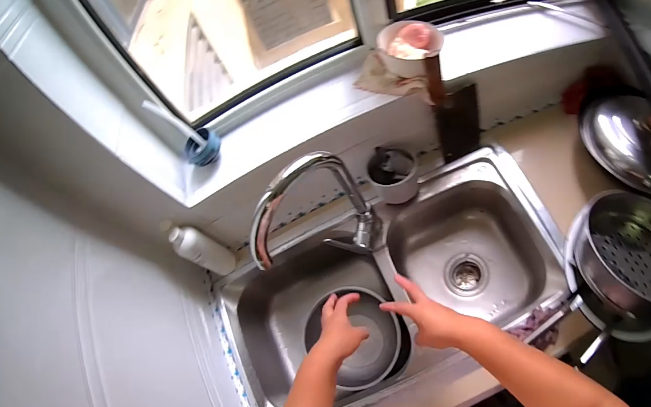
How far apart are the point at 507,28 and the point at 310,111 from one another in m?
0.470

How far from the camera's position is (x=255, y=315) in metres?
0.949

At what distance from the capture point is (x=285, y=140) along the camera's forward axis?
66.8 cm

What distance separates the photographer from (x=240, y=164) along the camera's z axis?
0.684 m

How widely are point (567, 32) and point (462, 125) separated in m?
0.336

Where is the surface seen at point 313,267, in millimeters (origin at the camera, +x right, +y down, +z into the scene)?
(-36, 170, 941)

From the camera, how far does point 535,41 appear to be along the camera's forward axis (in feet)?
1.942

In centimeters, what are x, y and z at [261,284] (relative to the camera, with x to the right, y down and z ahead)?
(-19.5, 22.5, 99.6)

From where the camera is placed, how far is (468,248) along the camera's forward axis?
32.02 inches

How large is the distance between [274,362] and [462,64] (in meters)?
0.852

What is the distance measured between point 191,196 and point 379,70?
44.7cm

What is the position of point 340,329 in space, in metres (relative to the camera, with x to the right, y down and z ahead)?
(0.017, 0.190, 0.515)

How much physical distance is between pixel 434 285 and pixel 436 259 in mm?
68

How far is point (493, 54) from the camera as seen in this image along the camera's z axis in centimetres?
60.6

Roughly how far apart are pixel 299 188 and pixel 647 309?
0.783 meters

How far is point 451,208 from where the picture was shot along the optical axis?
0.722m

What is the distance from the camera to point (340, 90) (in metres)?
0.675

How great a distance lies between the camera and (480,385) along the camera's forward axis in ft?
1.773
